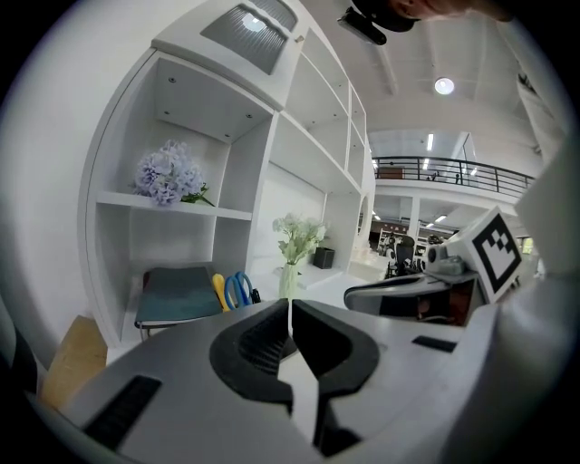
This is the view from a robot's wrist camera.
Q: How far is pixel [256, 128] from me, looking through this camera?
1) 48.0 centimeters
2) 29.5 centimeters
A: 2)
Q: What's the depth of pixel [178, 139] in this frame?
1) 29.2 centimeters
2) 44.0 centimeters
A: 1)
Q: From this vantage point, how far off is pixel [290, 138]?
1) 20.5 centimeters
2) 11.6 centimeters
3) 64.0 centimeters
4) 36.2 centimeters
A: 4)
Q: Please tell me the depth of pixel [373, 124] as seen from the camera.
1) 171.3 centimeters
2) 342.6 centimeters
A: 2)
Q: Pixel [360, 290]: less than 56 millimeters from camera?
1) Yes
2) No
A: 2)
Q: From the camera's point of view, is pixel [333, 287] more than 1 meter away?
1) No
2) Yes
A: 1)
